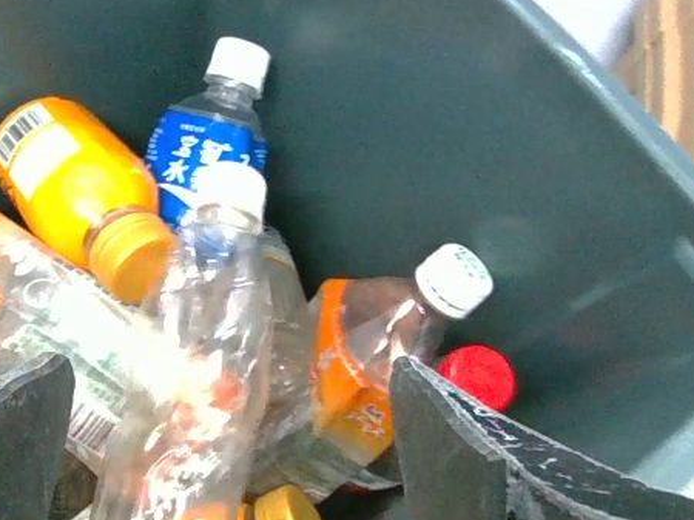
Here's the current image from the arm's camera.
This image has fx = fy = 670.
Q: If this photo were mirrored horizontally, which would appear on the left, the blue-labelled bottle located at [207, 131] or the white cap located at [452, 276]?
A: The white cap
Q: If a cover slid in from the right edge of the image, would the white cap located at [452, 276] be hidden after or before the blue-labelled bottle located at [207, 131]?
A: Before
